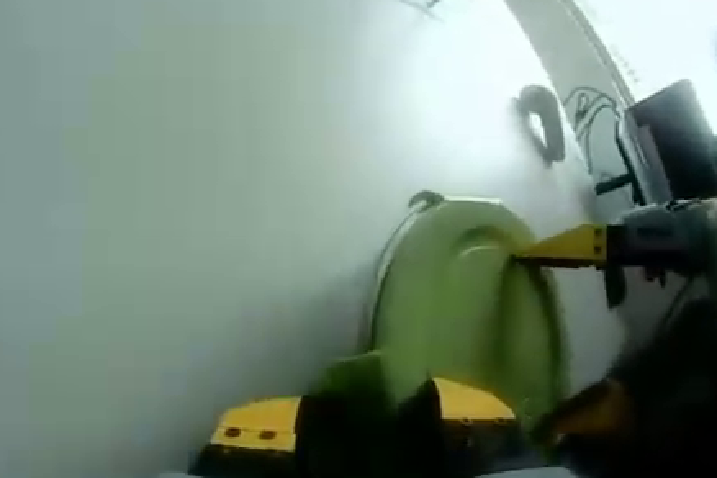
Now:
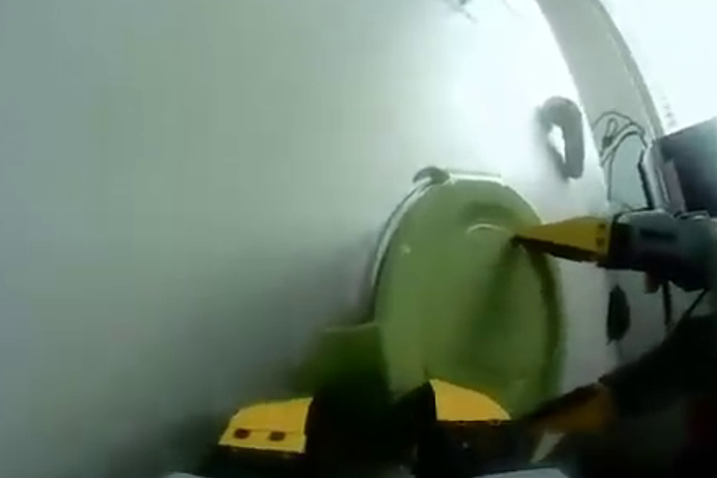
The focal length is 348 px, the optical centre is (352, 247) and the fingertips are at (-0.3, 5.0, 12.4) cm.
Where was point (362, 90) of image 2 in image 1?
[339, 114]
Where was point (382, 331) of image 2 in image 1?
[384, 359]
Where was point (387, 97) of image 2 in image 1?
[363, 117]
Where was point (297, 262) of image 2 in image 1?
[296, 298]
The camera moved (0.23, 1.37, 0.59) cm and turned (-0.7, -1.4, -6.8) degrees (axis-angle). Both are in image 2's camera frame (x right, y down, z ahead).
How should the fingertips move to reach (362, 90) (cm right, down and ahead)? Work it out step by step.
Match in image 1: (339, 114)
Lens distortion: too large to triangulate
Depth: about 23.7 cm
Right of the camera: about 0.7 cm
Down from the camera: about -11.4 cm
From the fingertips = (right, down, depth) - fingertips = (0.7, -11.4, 23.7) - (-0.3, 5.0, 12.4) = (1.0, -16.4, 11.3) cm
Is that point where the fingertips would close? no
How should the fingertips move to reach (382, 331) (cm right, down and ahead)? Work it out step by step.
Match in image 1: (384, 359)
Lens distortion: too large to triangulate
Depth: about 13.3 cm
Right of the camera = (x - centre x) * depth / focal length = (382 - 352) * 13.3 / 348 = 1.1 cm
Down from the camera = (y - centre y) * depth / focal length = (331 - 247) * 13.3 / 348 = 3.2 cm
From the fingertips = (right, down, depth) - fingertips = (1.1, 3.2, 13.3) - (-0.3, 5.0, 12.4) = (1.4, -1.8, 0.9) cm
Is that point where the fingertips would close? maybe
